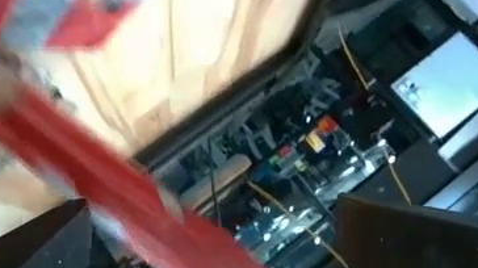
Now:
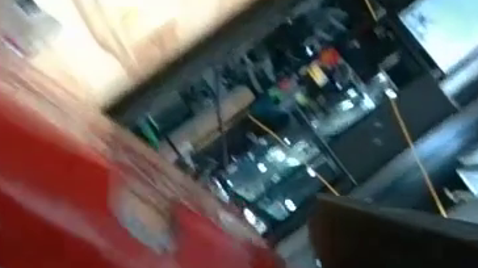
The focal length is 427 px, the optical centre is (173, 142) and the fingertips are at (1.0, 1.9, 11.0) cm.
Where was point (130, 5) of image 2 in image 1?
[131, 91]
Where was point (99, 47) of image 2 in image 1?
[106, 125]
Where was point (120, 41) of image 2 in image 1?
[123, 119]
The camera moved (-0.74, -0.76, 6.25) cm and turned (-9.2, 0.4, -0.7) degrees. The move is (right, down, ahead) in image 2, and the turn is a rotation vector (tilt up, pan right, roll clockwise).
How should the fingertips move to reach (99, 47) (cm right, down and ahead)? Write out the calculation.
In image 1: (106, 125)
Lens distortion: small
Corrected for the turn = (106, 125) rotated by (9.2, -0.4, 0.7) degrees = (102, 54)
Parallax in y = 54 − 47 = 7 px, too small to triangulate
Depth ≈ 31.3 cm
Right of the camera = (x − centre x) × depth / focal length = (99 − 173) × 31.3 / 427 = -5.4 cm
Down from the camera = (y − centre y) × depth / focal length = (47 − 142) × 31.3 / 427 = -7.0 cm
From the fingertips = (right, down, depth) − fingertips = (-5.4, -7.0, 31.3) − (1.0, 1.9, 11.0) = (-6.4, -8.9, 20.3) cm
Would the fingertips close on that exact spot? no
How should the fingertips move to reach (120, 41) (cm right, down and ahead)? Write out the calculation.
In image 1: (123, 119)
Lens distortion: small
Corrected for the turn = (123, 119) rotated by (9.2, -0.4, 0.7) degrees = (120, 48)
Parallax in y = 48 − 41 = 7 px, too small to triangulate
Depth ≈ 32.6 cm
Right of the camera = (x − centre x) × depth / focal length = (120 − 173) × 32.6 / 427 = -4.0 cm
Down from the camera = (y − centre y) × depth / focal length = (41 − 142) × 32.6 / 427 = -7.7 cm
From the fingertips = (right, down, depth) − fingertips = (-4.0, -7.7, 32.6) − (1.0, 1.9, 11.0) = (-5.0, -9.6, 21.6) cm
Would the fingertips close on that exact spot? no
